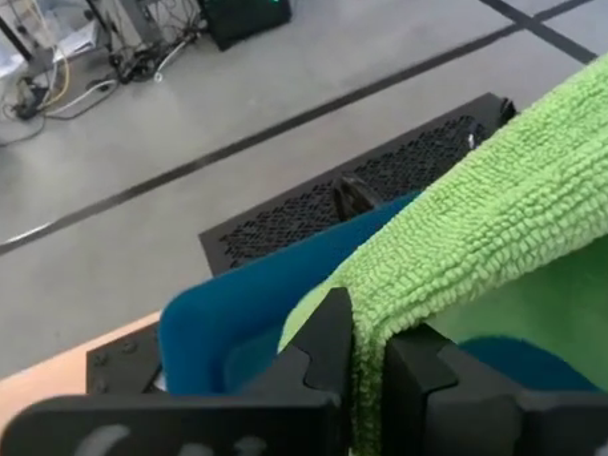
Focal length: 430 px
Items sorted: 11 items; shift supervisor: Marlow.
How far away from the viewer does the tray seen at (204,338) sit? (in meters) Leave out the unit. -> 0.24
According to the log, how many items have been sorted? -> 11 items
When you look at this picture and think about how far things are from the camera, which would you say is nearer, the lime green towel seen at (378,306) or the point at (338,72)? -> lime green towel seen at (378,306)
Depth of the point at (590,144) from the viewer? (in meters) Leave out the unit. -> 0.08
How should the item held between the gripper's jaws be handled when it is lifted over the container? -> It should be lifted slowly with a firm grip so that the soft fabric does not slip or snag.
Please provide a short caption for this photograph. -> Gripper holding fabric above a container
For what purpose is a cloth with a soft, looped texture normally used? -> Wiping and drying surfaces
